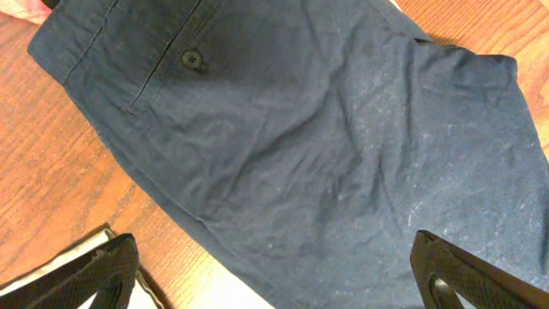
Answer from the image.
How far must I translate sideways so my jaws align with the navy cloth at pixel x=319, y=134 in meters?

right 0.04 m

which way to nudge the arm for the dark button, left or right

left

The dark button: still ahead of the fingertips after they advance 0.4 m in the direction they face?

no

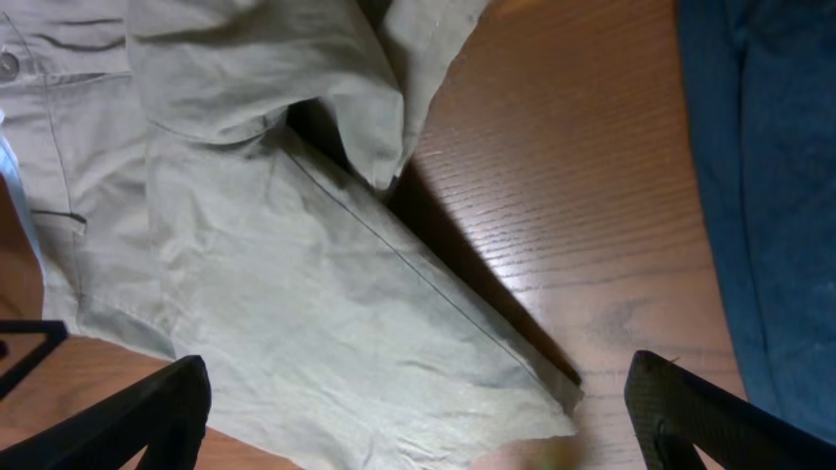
How far must I translate sideways so my jaws align with the cloth at pixel x=230, y=255 in meters?

left 0.12 m

The cloth at pixel x=230, y=255: still ahead of the fingertips after they advance 0.13 m in the direction they face?

yes

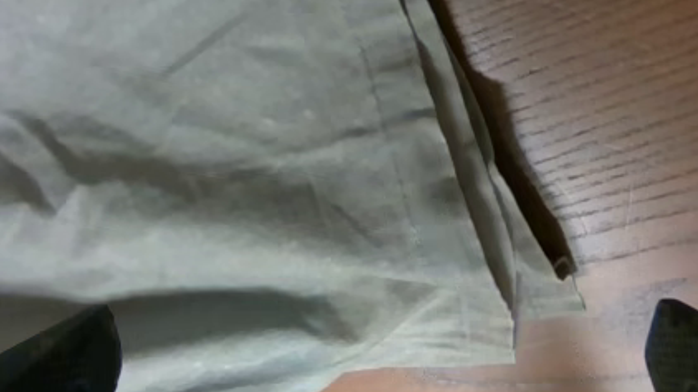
How far must I translate sideways so my jaws align with the cloth at pixel x=172, y=141 in meters?

left 0.08 m

The cloth at pixel x=172, y=141: still ahead of the fingertips after they advance 0.06 m in the direction they face?

yes

